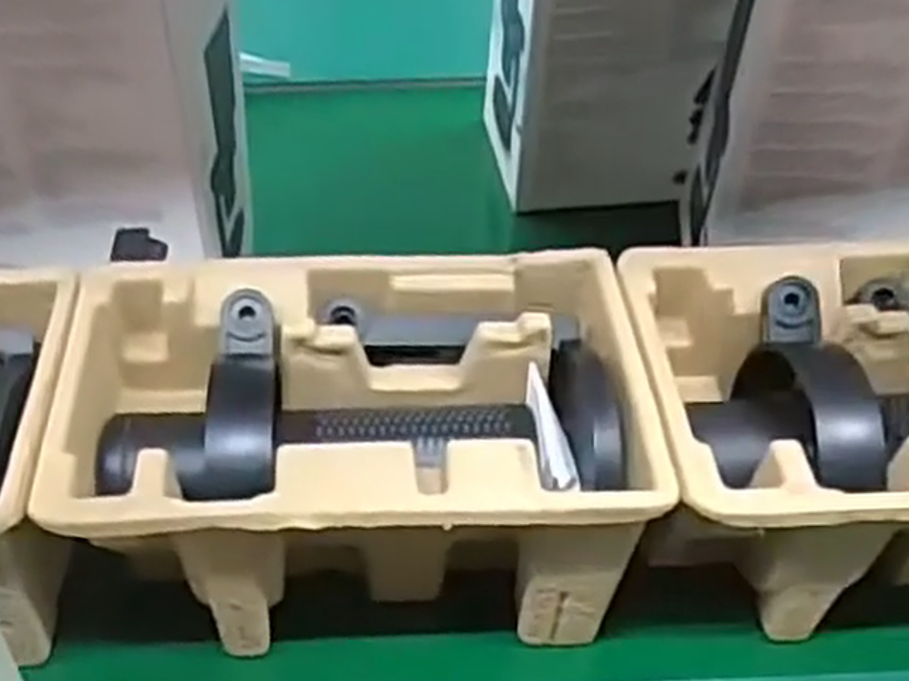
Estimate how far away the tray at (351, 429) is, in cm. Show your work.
Endpoints: (31, 483), (674, 468)
True span ≈ 27.0 cm
Apparent span = √((674 − 31)² + (483 − 468)²) = 643 px
Focal length ≈ 1070 px
Distance from the camera = focal length × true span / apparent span = 1070 × 27.0 / 643 = 44.9 cm
